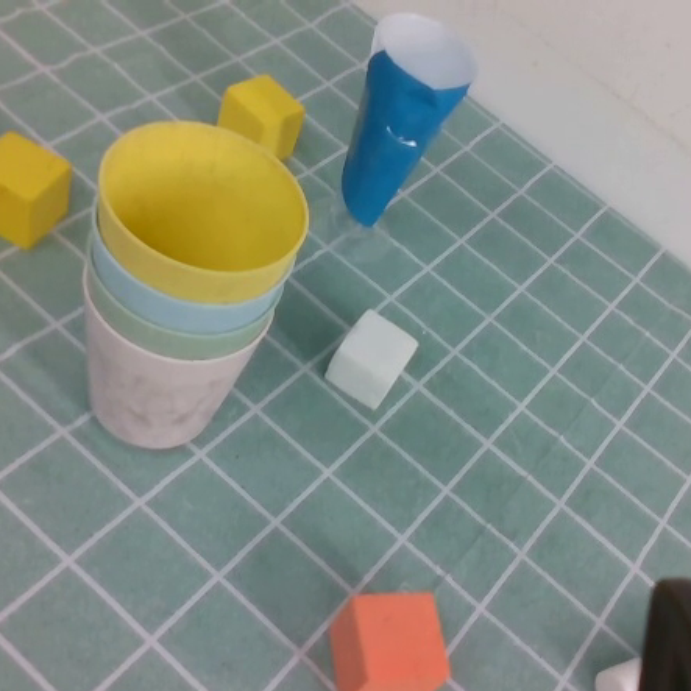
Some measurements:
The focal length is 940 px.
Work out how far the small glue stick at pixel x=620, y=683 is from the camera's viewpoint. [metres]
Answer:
0.445 m
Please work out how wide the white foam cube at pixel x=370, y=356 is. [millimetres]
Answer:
34 mm
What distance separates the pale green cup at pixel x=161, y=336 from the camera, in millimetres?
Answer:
367 mm
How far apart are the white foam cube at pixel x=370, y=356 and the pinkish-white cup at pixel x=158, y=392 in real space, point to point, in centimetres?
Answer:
12.7 cm
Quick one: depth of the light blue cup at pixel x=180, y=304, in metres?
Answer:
0.350 m
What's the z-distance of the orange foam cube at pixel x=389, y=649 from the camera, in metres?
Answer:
0.391 m
